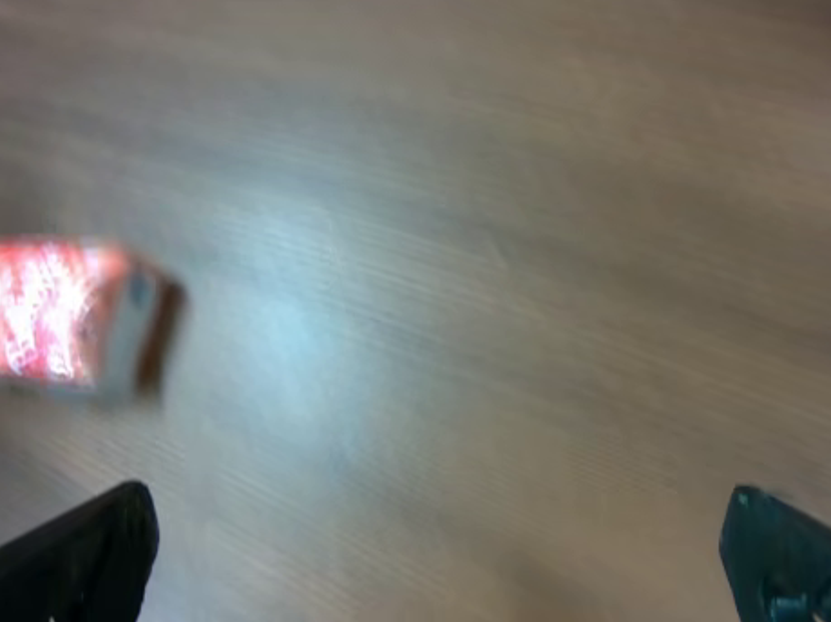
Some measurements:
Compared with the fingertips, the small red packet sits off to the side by 5.6 inches left.
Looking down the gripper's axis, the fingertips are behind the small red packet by 4.8 inches.
